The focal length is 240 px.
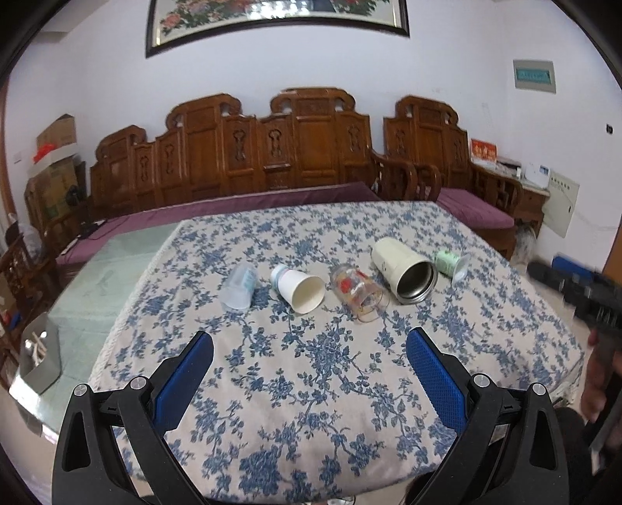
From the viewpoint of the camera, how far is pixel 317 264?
1.737 feet

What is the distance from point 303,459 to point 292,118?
1531mm

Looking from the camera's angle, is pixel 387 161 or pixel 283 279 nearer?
pixel 283 279

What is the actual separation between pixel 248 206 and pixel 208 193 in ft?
1.304

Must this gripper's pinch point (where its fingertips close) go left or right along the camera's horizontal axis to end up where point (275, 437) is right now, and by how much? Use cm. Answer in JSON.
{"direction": "left", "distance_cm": 4.2}

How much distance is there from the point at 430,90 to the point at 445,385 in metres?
1.869

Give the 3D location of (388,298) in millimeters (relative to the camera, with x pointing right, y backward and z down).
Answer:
(146, -428, 66)

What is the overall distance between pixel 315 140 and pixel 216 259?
1090mm

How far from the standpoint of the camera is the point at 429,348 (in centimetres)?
9.1

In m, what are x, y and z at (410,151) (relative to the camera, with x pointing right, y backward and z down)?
(0.667, -1.372, -0.753)

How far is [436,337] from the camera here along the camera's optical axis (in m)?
0.343

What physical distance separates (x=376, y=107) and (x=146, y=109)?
1.574 m

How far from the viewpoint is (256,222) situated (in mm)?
726

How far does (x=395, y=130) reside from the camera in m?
1.322

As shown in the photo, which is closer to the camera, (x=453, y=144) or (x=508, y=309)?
(x=508, y=309)

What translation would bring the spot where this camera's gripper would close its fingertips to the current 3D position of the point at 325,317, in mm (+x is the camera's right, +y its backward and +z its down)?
(26, -269, 57)

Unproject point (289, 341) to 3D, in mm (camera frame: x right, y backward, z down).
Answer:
(-33, -358, 121)

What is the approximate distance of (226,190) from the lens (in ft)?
4.471

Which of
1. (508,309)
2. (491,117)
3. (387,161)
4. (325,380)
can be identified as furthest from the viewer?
(491,117)

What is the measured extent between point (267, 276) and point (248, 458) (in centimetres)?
35.7

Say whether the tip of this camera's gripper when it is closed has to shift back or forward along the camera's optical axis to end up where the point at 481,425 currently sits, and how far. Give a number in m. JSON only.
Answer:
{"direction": "back", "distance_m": 0.087}

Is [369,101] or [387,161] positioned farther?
[369,101]

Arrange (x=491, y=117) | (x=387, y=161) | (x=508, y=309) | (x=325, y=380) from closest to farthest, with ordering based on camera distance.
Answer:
(x=325, y=380) < (x=508, y=309) < (x=387, y=161) < (x=491, y=117)

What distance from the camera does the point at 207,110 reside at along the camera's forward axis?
116.3 centimetres

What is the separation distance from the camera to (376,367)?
31.1cm

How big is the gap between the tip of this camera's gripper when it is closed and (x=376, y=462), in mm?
218

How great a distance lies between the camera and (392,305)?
41.3 cm
